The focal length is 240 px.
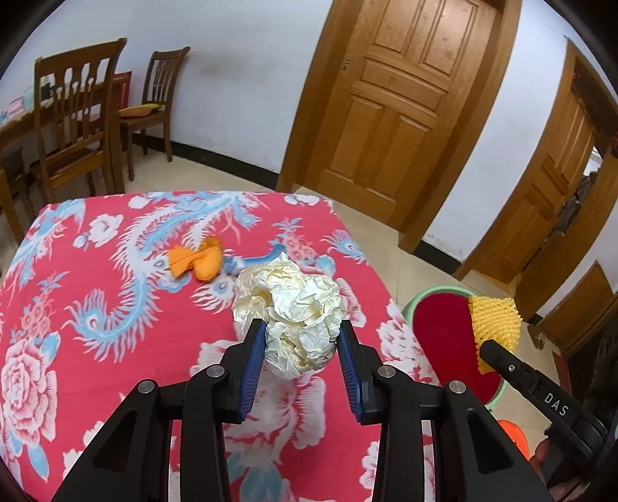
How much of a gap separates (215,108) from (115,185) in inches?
32.46

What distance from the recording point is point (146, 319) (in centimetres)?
19.2

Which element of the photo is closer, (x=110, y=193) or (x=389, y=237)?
(x=110, y=193)

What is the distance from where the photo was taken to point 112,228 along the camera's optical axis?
0.835 ft

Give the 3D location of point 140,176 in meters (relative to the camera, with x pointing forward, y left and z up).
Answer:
(1.307, 1.153, 0.617)

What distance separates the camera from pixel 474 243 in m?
1.23

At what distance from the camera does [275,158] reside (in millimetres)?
1415

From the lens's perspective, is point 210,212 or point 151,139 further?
point 151,139

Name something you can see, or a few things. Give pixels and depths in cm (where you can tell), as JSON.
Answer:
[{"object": "orange wrapper", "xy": [197, 262], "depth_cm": 23.8}, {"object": "flowered desk", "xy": [77, 309]}, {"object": "crumpled paper ball", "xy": [292, 309], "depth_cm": 11.2}]

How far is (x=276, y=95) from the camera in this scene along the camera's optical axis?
1144 mm

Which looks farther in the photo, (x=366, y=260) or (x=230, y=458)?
(x=366, y=260)

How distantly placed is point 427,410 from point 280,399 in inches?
5.92

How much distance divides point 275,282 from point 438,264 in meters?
1.57

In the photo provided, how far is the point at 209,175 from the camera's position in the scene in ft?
4.90

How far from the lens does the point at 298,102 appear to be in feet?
3.73

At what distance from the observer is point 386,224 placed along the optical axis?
63.86 inches

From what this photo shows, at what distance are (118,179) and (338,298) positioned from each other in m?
1.51

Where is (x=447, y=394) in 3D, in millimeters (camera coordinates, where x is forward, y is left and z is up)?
(60, -48, -43)
